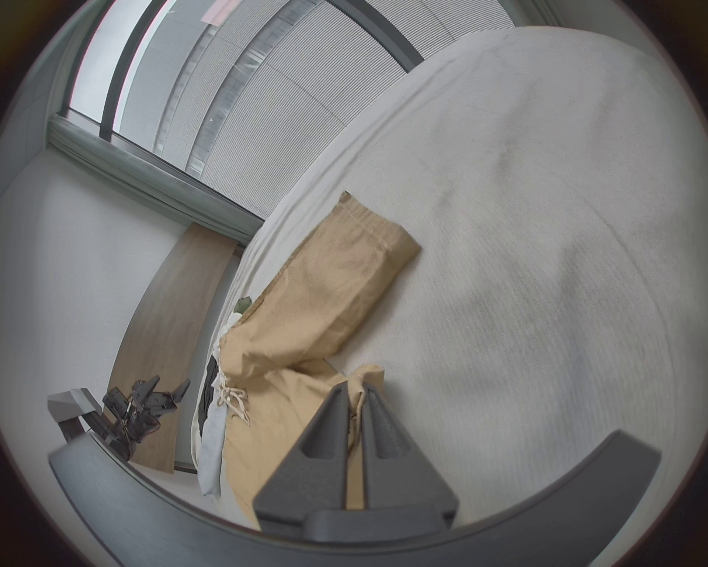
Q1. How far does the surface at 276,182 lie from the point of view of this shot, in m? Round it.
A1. about 1.12 metres

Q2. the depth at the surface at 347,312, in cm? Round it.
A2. about 16 centimetres

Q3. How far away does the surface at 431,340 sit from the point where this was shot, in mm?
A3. about 114 millimetres

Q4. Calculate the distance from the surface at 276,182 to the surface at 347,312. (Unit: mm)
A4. about 1290 millimetres

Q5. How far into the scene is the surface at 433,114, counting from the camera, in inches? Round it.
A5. about 9 inches

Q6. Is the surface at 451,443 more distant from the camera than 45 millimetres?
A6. yes

